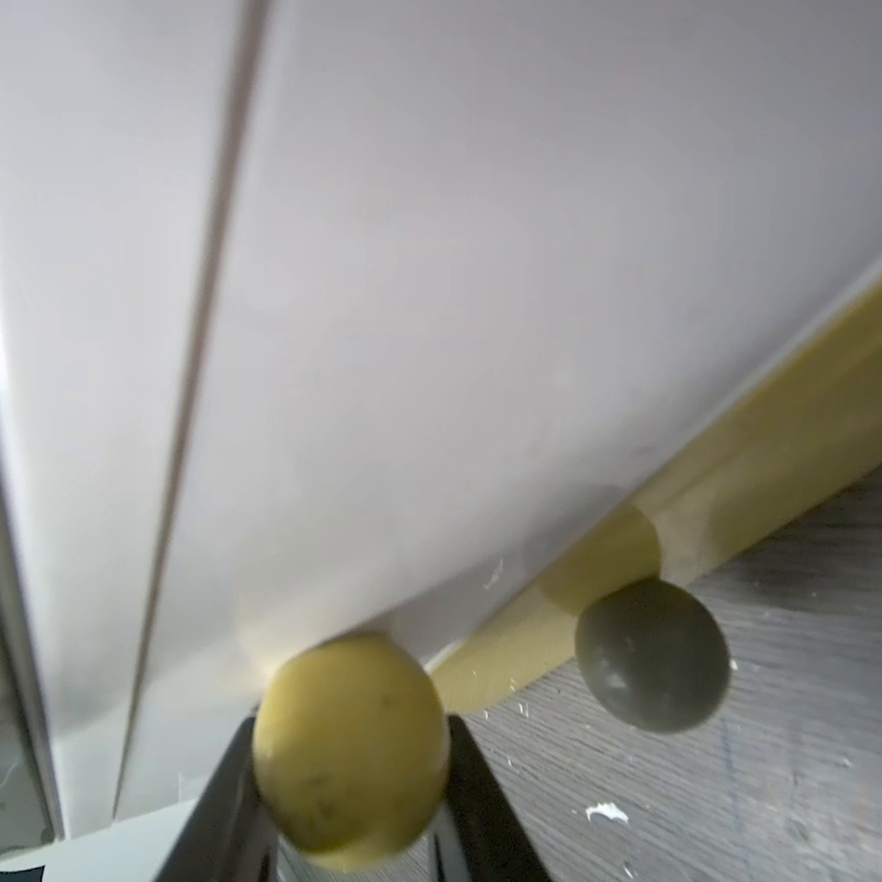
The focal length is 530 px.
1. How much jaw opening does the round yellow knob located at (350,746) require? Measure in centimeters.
2.9 centimeters.
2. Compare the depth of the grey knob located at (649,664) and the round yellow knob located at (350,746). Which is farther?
The grey knob.
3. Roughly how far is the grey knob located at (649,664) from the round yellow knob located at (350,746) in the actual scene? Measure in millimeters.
63 millimeters.
